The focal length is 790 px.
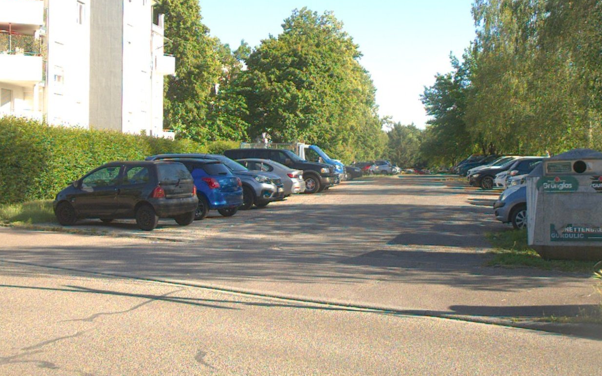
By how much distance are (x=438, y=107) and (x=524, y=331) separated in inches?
2883

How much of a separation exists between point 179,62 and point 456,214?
5402cm

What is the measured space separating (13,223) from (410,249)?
9595mm

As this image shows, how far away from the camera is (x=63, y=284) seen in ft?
34.4

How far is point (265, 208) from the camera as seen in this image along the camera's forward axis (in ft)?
76.8

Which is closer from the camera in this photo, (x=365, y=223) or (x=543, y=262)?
(x=543, y=262)

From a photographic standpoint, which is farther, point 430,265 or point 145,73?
point 145,73

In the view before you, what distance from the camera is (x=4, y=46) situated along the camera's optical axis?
38.4 meters

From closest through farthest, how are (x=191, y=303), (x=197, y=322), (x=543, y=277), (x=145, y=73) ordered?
(x=197, y=322) < (x=191, y=303) < (x=543, y=277) < (x=145, y=73)

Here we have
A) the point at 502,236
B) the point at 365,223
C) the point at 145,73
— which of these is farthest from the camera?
the point at 145,73

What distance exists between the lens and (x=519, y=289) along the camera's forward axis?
9909mm

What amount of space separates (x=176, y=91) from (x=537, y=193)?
62250 millimetres

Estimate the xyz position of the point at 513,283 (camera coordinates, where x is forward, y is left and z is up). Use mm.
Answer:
(10240, -2726, -1167)

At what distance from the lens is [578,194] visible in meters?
11.4

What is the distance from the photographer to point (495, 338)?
24.6 ft

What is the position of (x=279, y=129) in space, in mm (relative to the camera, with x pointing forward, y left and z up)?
(76379, 2085, 5426)

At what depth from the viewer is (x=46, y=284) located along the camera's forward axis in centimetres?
1043

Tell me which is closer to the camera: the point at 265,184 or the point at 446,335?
the point at 446,335

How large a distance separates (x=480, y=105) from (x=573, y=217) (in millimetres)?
40734

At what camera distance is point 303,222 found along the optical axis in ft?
58.7

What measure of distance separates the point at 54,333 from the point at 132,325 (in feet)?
2.59

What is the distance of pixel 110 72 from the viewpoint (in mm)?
51790

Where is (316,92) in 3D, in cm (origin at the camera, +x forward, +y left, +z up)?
(7736, -152, 899)
